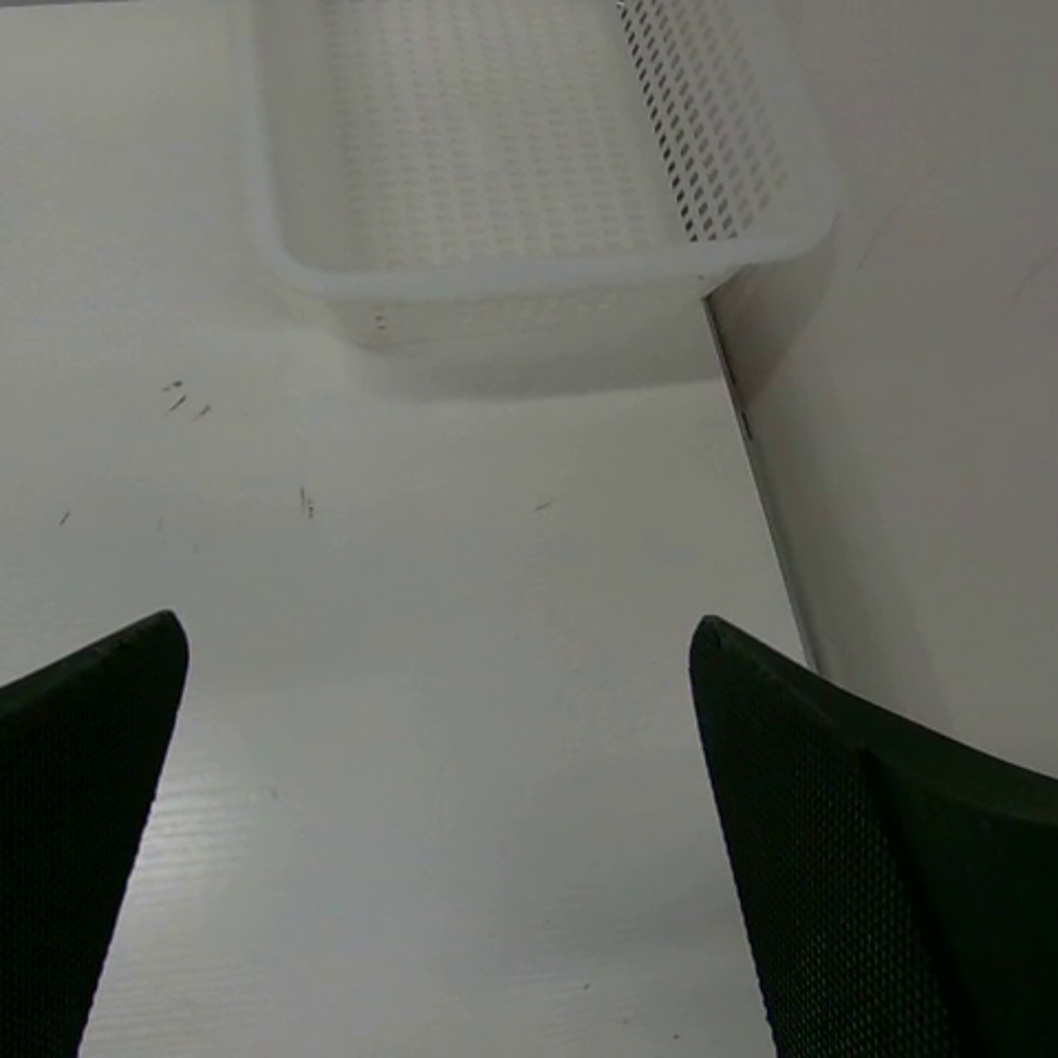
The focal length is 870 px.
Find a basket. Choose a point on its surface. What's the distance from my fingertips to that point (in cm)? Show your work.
Where the fingertips would meet: at (435, 634), depth ≈ 14.9 cm
Basket: at (477, 166), depth ≈ 50.5 cm
Ahead = object depth - fingertip depth = 50.5 - 14.9 = 35.6 cm
Right of the fingertips ≈ 1.0 cm
Down from the fingertips ≈ -22.8 cm
Total distance = sqrt(ahead^2 + right^2 + down^2) = sqrt(35.6^2 + 1.0^2 + (-22.8)^2) = 42.3 cm
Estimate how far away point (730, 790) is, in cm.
12.4
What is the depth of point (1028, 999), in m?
0.062
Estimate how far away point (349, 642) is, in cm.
40.9
